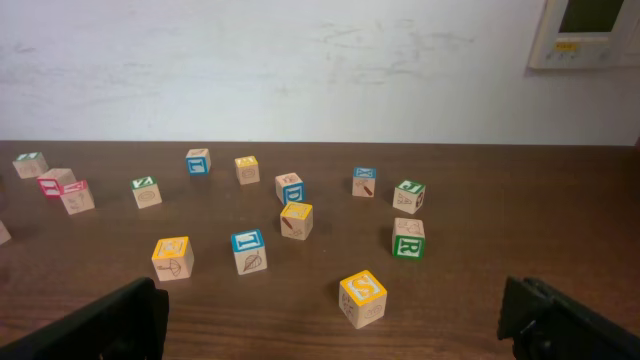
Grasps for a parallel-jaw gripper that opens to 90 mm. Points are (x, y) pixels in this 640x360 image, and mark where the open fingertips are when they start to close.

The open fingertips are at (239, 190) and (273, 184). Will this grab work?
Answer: No

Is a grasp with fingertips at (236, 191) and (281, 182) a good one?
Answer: No

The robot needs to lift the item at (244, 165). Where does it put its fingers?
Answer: [[226, 180], [268, 172]]

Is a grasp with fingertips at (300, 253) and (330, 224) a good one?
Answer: No

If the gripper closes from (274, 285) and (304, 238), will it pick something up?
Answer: No

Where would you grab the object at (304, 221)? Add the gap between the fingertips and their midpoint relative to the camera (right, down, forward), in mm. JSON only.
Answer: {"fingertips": [[277, 223], [318, 231]], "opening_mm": 52, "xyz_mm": [-23, 57, 383]}

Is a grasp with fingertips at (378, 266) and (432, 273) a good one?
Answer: No

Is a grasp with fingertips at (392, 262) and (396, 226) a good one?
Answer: Yes

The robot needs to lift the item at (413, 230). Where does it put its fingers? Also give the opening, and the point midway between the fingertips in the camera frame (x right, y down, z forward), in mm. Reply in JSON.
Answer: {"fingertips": [[381, 241], [430, 247]], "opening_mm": 52, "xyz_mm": [97, 72, 354]}

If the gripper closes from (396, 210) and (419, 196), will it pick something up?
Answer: Yes

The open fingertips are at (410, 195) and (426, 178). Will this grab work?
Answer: No

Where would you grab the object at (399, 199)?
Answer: [[385, 199], [430, 206]]

